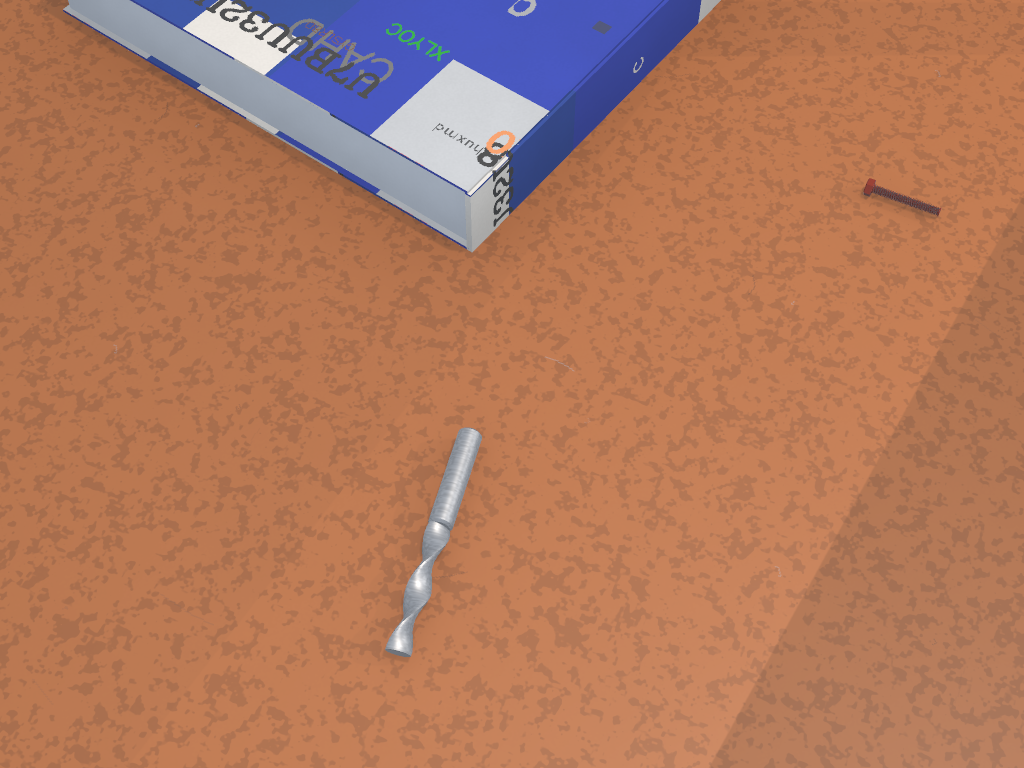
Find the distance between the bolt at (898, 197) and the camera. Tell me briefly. Close to 442 millimeters.
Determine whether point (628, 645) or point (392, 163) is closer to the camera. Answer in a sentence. That would be point (628, 645).
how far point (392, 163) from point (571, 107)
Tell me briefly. Around 55 millimeters, point to point.
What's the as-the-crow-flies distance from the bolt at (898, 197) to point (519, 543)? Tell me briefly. Around 159 millimeters, point to point.
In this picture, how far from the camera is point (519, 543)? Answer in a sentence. The depth is 380 millimeters.
